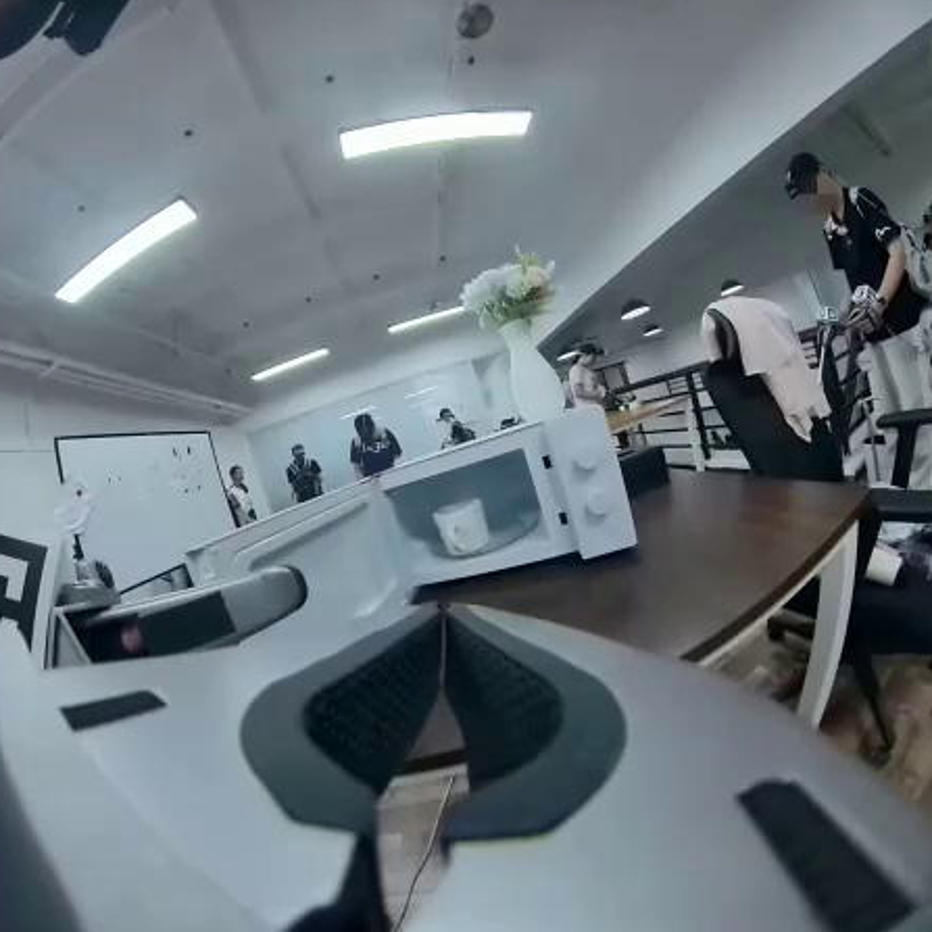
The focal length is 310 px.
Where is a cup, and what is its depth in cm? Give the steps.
Location: (459, 526)
Opposite edges: (456, 505), (469, 554)
Size in the image = sqrt((469 - 456)**2 + (554 - 505)**2) = 51 px
Physical size ~ 10.1 cm
Depth = focal length * physical size / size in the image = 310 * 10.1 / 51 = 61.4 cm
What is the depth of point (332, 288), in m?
4.32
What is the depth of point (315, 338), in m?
5.16
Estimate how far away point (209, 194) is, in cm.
195.1
